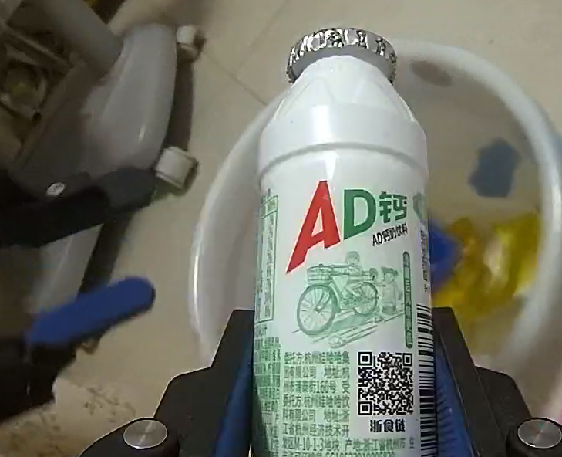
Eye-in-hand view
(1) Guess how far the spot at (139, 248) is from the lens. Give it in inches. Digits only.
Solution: 35.4
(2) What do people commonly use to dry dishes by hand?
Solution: A tea towel
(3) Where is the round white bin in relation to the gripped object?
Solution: The bin is beneath and behind the object held in the gripper.
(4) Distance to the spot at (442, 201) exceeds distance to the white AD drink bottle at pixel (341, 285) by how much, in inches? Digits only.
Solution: 10.1
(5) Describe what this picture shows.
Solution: A gripper with black and blue jaws holds a white AD calcium milk drink bottle with a silver foil cap above a white bin on a tiled floor.
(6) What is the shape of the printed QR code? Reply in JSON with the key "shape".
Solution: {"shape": "square"}
